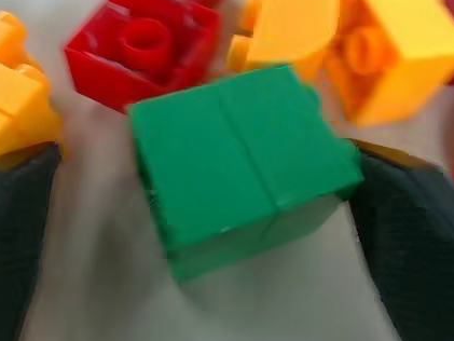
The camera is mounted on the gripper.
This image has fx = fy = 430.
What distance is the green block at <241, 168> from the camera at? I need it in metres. 0.08 metres
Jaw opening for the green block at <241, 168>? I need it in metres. 0.04 metres
